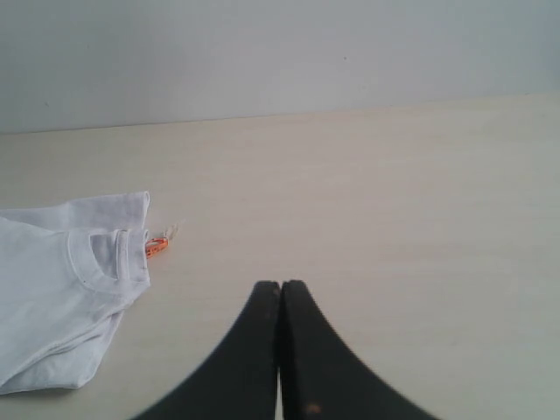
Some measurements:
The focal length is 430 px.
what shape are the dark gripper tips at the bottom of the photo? they're long and taper to narrow ends at the top.
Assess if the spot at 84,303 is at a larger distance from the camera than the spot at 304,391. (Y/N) Y
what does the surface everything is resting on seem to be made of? it looks like light wood or a wood-look laminate.
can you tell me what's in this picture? a pale, crumpled piece of fabric that looks like a garment lies on the left of a light tabletop beside a small orange-red item, with a dark gripper poking in from the bottom.
